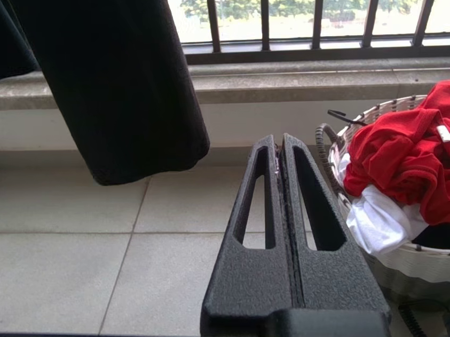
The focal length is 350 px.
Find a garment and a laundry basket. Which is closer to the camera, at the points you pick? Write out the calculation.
Garment: pixel (418, 152), depth ≈ 46.3 cm
Laundry basket: pixel (420, 272), depth ≈ 52.2 cm
Depths: 46.3 < 52.2
Answer: garment
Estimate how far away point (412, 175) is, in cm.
45.2
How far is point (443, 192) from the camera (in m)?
0.45
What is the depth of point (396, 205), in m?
0.49
